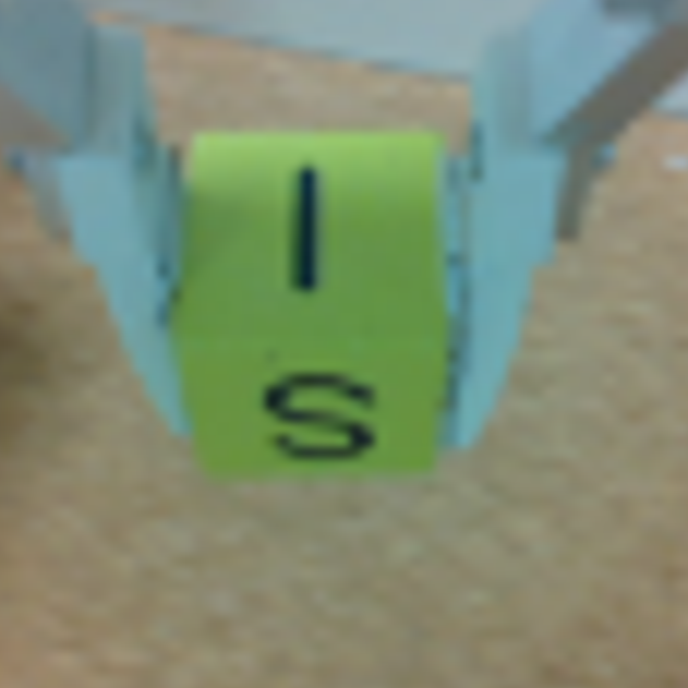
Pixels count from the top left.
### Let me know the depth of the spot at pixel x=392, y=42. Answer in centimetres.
That's 45.5 centimetres.

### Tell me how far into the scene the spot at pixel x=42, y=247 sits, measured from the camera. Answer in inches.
Somewhere near 17.7 inches.

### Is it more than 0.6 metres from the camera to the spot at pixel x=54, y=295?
No

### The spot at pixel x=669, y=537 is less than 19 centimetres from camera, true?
No

